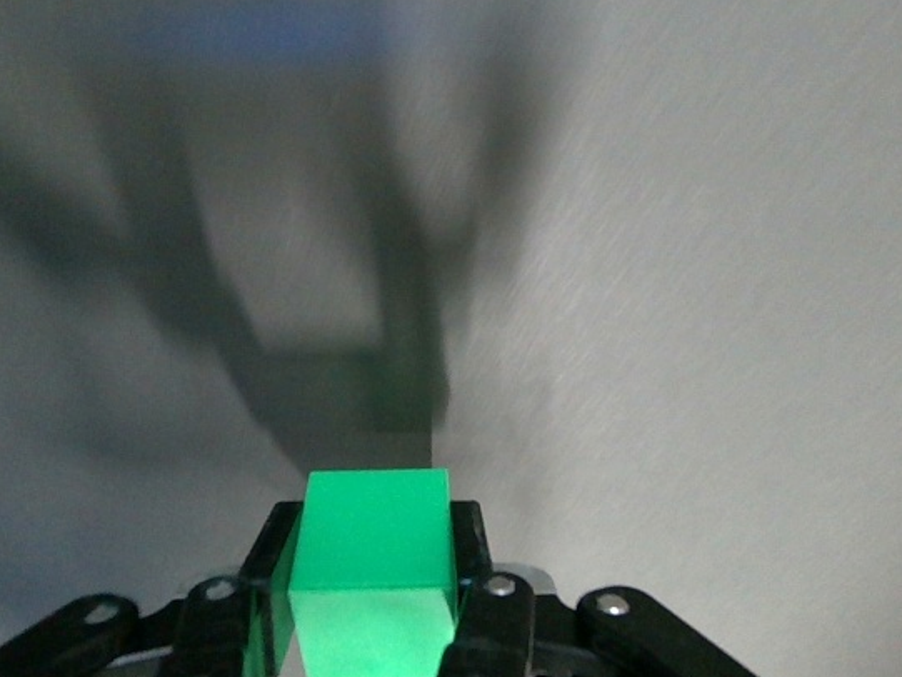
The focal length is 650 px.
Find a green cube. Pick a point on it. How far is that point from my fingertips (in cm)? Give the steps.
Where the fingertips would meet: pixel (378, 566), depth ≈ 16.4 cm
Green cube: pixel (374, 589), depth ≈ 13.1 cm
Ahead = object depth − fingertip depth = 13.1 − 16.4 = -3.3 cm
Right of the fingertips ≈ 0.1 cm
Down from the fingertips ≈ -0.8 cm
Straight-line distance = √(ahead² + right² + down²) = √((-3.3)² + 0.1² + (-0.8)²) = 3.4 cm
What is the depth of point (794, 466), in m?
0.18
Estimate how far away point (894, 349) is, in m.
0.16
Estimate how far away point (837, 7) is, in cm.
11.3
